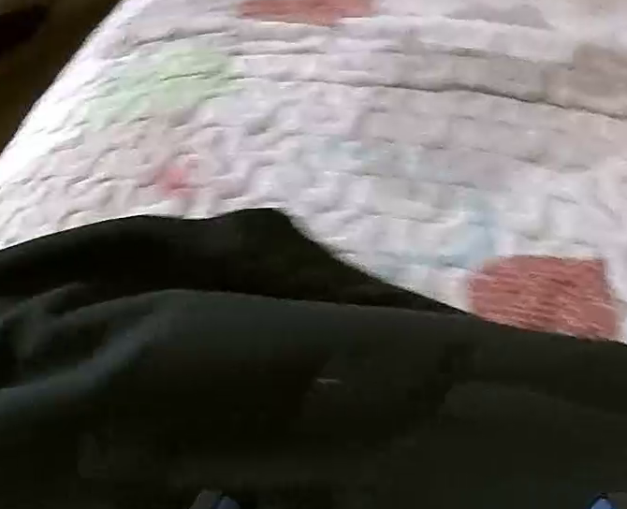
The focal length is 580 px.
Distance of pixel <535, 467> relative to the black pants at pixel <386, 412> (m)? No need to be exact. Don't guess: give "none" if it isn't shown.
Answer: Around 0.05 metres, point to point.
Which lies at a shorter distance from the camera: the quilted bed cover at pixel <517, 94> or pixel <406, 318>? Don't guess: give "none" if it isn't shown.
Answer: Pixel <406, 318>, I think.
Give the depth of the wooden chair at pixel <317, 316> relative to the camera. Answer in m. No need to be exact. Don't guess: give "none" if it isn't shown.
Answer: none
